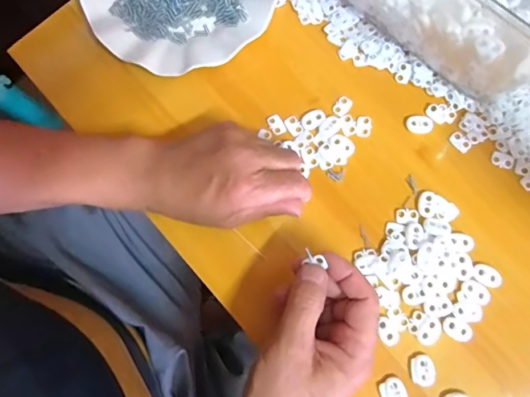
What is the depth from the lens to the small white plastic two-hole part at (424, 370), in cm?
35.7
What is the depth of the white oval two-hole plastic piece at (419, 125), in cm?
40.3
